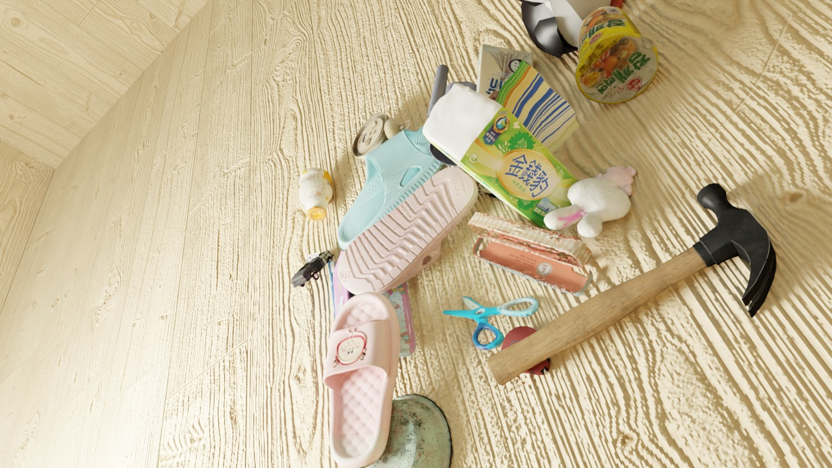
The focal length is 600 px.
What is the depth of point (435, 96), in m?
0.855
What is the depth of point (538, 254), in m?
0.707
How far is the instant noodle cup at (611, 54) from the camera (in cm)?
77.3
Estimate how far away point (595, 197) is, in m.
0.680
